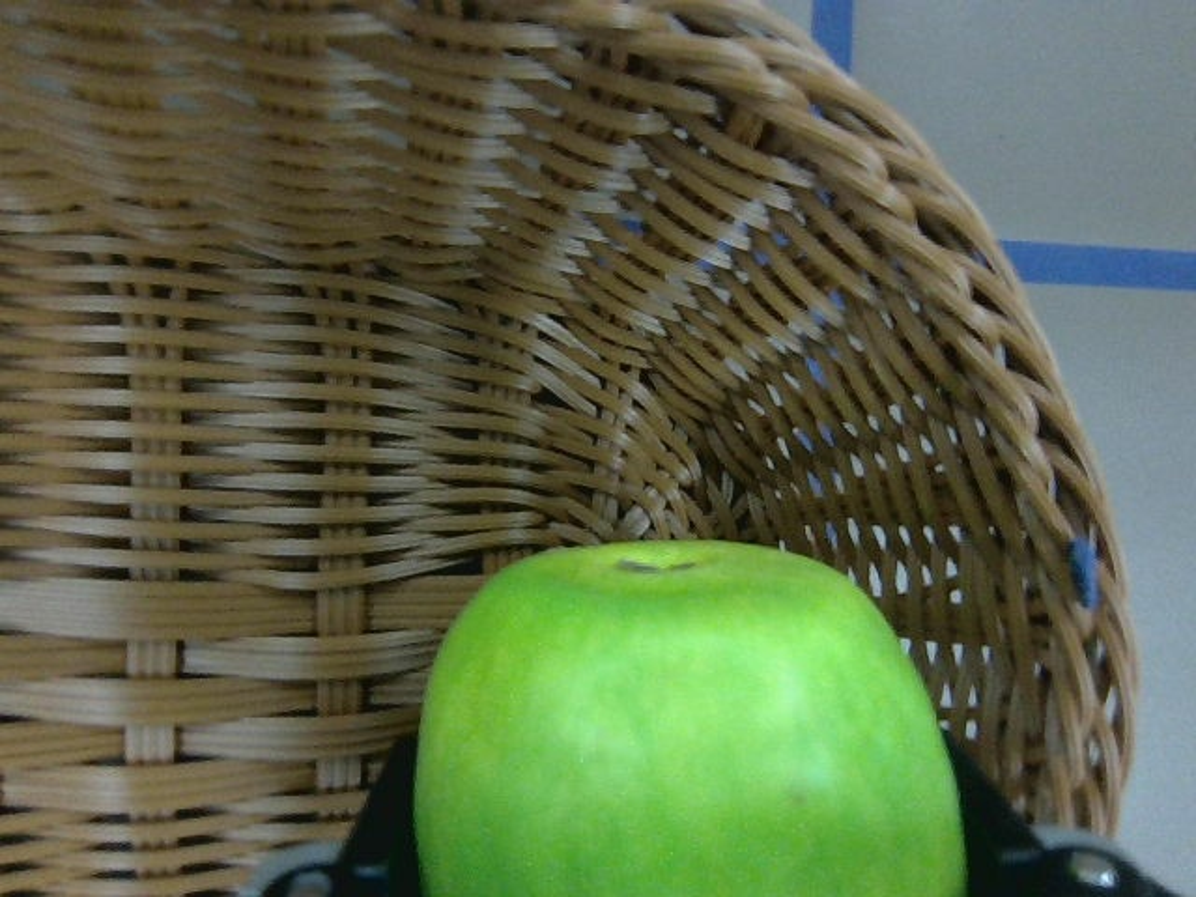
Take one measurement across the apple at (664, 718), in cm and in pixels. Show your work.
True size ≈ 7.7 cm
Endpoints: (423, 718), (935, 718)
Size in the image = 935 - 423 = 512 px
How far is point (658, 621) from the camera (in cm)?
12.4
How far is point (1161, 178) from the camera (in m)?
0.223
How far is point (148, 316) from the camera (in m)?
0.160
